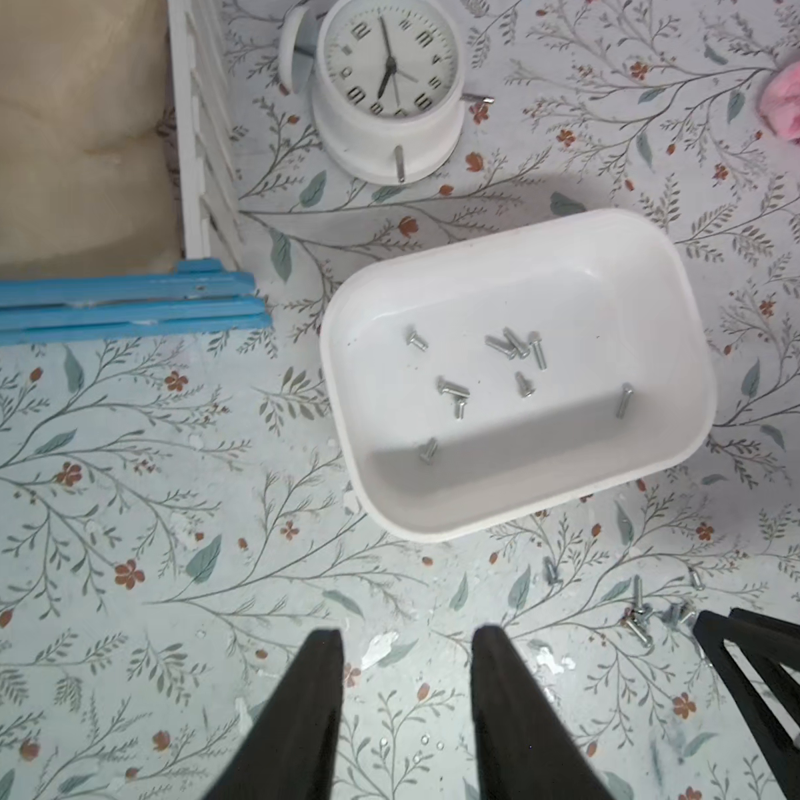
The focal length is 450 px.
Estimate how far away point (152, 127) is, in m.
0.300
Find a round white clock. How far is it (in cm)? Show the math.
Location: (386, 51)
Opposite edges: (311, 92), (462, 92)
Size in the image = 462 - 311 = 151 px
True size ≈ 10.1 cm
Distance = focal length · true size / size in the image = 450 · 10.1 / 151 = 30.1 cm
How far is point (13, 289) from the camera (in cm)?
21.8
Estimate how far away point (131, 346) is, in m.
0.317
